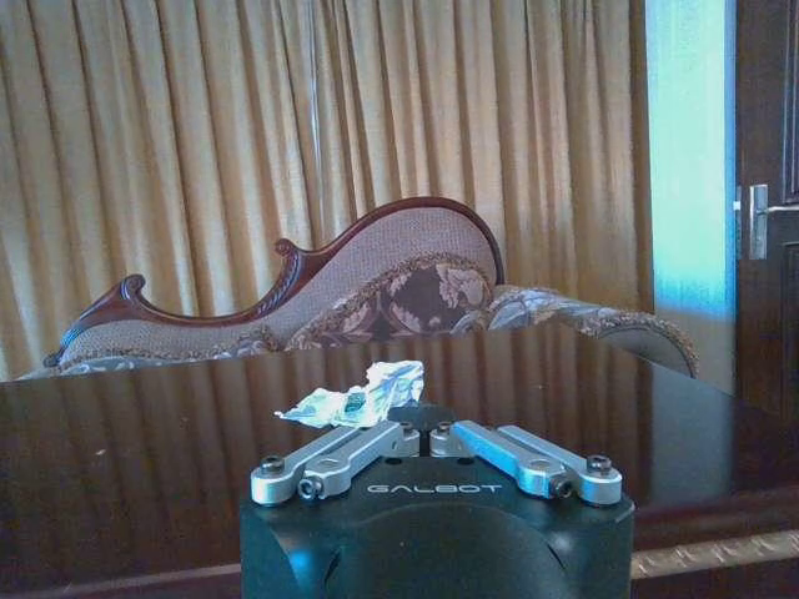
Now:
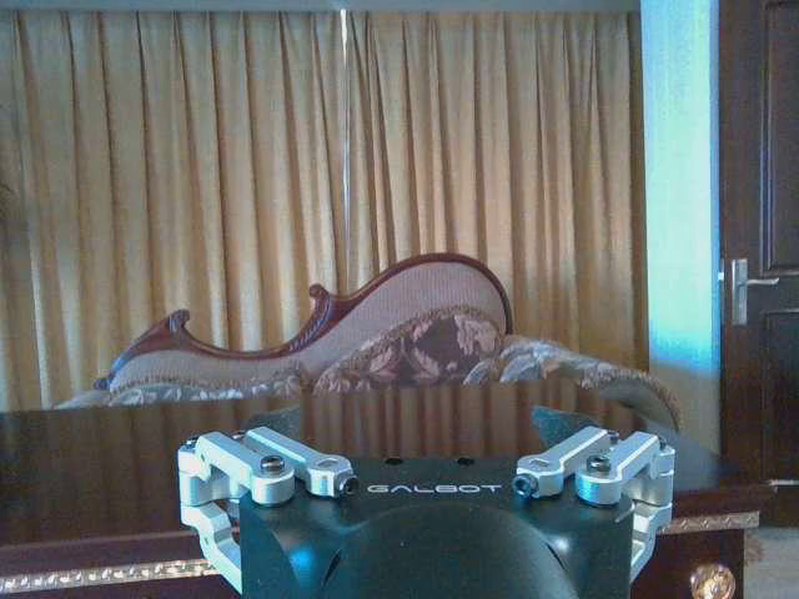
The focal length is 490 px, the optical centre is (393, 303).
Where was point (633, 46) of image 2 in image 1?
out of view
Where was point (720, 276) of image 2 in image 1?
[736, 205]
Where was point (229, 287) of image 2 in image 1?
[194, 249]
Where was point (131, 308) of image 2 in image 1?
[89, 278]
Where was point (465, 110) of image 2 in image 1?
[444, 38]
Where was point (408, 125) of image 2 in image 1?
[381, 58]
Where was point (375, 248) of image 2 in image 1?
[351, 198]
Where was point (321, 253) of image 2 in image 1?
[292, 207]
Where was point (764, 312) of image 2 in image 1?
[787, 244]
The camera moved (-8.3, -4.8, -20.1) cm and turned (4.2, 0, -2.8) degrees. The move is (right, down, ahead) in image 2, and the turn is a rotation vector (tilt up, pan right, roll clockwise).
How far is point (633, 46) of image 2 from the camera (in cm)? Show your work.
Match in image 1: out of view, so can't triangulate
Estimated depth ≈ 263.8 cm
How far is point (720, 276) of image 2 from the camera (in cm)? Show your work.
Match in image 1: (736, 205)
Lens distortion: small
With the camera's turn undone = (736, 205) rotated by (-4.2, 0, 2.8) degrees = (736, 258)
Shift in y = 258 - 276 = -18 px
Pixels from centre = 258 - 303 = -45 px
Depth = (focal length · move down - pixels from centre · move ahead) / shift = (490 · (-4.8) - (-45) · (-20.1)) / (-18) = (-2352 - 904.5) / (-18) = -3256.5 / (-18) = 180.9 cm
